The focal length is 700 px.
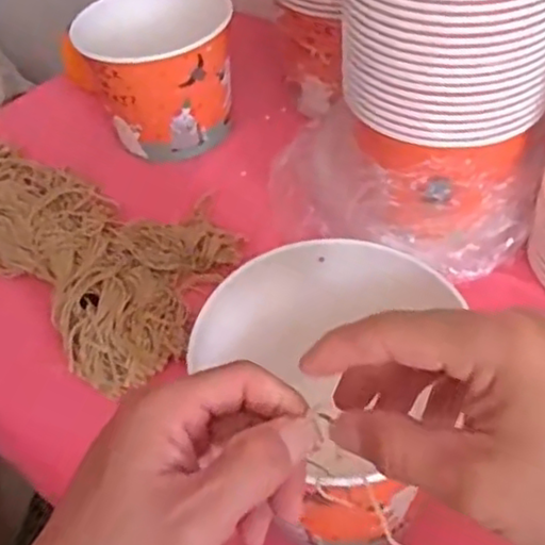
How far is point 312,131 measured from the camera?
68.3 centimetres

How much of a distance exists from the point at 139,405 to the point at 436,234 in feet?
1.220

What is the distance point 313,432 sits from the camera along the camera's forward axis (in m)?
0.306

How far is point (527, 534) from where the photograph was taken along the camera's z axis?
0.814 ft

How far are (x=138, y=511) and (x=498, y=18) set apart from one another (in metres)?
0.408

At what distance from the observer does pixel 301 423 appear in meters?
0.299

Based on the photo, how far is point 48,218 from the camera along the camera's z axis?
0.643 m

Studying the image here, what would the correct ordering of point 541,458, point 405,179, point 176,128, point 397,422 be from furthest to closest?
1. point 176,128
2. point 405,179
3. point 397,422
4. point 541,458

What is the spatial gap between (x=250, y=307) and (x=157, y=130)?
12.93 inches

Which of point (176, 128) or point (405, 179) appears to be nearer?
point (405, 179)

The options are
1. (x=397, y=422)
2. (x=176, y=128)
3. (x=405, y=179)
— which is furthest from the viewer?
(x=176, y=128)

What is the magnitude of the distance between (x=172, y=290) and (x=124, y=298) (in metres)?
0.048

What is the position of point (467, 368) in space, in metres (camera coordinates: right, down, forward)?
(0.071, 0.034, 0.259)

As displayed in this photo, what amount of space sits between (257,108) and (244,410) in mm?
534

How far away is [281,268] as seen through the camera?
1.498ft

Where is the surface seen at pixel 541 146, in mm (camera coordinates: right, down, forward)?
(226, -107, 586)

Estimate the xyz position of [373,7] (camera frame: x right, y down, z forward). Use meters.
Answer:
(0.073, -0.193, 0.498)

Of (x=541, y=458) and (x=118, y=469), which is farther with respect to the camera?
(x=118, y=469)

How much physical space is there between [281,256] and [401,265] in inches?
3.21

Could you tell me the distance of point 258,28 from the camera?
75.8 cm

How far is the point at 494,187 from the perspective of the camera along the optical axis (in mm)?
547

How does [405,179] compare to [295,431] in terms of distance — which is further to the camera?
[405,179]

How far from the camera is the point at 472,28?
19.46 inches
